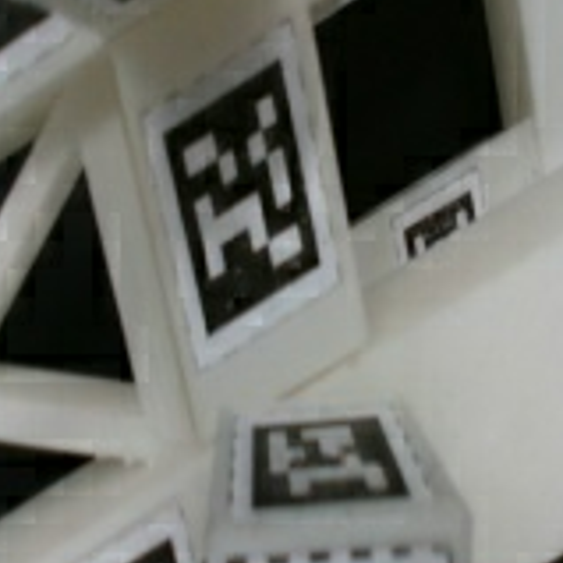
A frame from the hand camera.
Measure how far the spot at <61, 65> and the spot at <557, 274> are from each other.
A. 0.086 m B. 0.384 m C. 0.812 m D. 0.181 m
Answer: A
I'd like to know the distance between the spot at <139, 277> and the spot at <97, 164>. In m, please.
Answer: 0.014 m.
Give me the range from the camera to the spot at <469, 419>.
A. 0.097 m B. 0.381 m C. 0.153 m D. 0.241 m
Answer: A
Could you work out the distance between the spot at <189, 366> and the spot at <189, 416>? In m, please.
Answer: 0.011 m.
